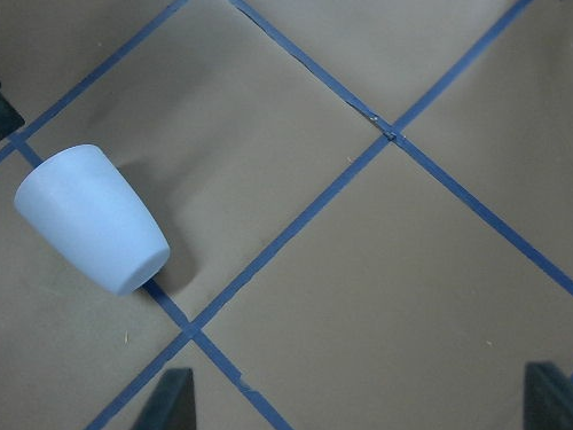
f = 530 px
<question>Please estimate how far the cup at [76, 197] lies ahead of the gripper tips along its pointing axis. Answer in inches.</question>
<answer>9.2</answer>
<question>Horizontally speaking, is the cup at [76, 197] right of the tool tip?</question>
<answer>No.</answer>
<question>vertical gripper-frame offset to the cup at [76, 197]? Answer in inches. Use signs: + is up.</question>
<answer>1.0</answer>
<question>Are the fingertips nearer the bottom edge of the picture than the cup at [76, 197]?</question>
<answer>Yes.</answer>
